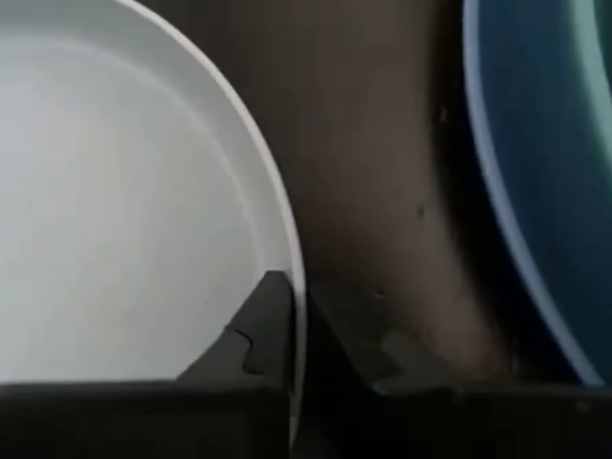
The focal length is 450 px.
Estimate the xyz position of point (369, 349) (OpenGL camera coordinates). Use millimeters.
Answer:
(9, -18, -69)

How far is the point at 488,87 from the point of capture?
108 mm

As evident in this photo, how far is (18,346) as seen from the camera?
0.111 meters

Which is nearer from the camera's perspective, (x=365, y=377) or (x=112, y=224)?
(x=365, y=377)

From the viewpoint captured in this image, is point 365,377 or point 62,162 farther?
point 62,162

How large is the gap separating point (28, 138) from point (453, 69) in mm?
119

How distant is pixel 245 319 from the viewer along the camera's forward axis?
7.7 centimetres

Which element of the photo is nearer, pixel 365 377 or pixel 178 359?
pixel 365 377

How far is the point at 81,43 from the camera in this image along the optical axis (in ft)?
0.387

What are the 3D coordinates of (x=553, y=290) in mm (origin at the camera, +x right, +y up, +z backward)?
(52, -13, -101)

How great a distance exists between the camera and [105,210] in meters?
0.116

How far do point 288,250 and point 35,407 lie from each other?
0.074m

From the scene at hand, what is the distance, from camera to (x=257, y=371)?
2.38 inches

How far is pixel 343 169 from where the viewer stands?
0.122 metres

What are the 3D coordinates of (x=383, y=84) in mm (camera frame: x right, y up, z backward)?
(21, 40, -124)

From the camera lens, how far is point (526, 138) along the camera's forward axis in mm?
103

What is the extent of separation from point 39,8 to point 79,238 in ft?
0.210

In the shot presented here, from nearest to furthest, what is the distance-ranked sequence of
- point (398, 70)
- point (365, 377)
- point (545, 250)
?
1. point (365, 377)
2. point (545, 250)
3. point (398, 70)

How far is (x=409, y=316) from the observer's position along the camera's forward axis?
116 millimetres

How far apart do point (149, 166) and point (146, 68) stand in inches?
1.08

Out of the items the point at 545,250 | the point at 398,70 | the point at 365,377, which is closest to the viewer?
the point at 365,377

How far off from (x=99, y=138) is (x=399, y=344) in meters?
0.096

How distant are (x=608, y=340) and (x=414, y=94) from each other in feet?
0.235
